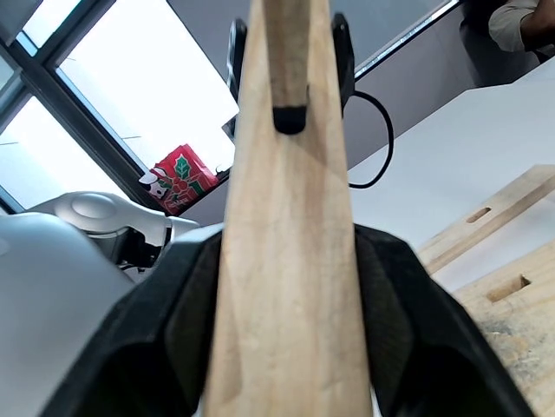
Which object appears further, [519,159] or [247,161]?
[519,159]

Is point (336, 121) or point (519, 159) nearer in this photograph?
point (336, 121)

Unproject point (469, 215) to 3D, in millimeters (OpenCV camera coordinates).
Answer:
(259, -9, 363)

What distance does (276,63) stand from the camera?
71mm

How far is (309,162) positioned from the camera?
0.090 metres

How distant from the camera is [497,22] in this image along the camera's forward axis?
1.173 meters

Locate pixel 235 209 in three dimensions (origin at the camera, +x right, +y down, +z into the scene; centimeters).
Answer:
(-1.5, -0.4, 8.4)

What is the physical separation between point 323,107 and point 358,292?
69 millimetres

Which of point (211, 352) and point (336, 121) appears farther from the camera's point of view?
point (336, 121)

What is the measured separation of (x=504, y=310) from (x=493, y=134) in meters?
0.445

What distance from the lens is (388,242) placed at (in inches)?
2.81

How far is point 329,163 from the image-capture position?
90 millimetres

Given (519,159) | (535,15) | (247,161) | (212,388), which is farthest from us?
(535,15)

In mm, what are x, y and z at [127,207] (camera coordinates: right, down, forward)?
(-182, -17, 313)

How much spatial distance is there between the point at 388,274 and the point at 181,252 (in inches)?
2.06

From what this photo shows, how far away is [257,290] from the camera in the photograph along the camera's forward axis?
73mm

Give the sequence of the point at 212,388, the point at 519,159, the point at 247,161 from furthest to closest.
the point at 519,159 > the point at 247,161 > the point at 212,388

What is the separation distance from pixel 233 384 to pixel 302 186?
2.31 inches

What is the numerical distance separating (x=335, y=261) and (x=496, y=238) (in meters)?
0.345

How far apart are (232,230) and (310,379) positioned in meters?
0.045

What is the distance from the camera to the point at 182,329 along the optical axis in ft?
0.190

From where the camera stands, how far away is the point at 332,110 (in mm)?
100

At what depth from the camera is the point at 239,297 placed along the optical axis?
72mm
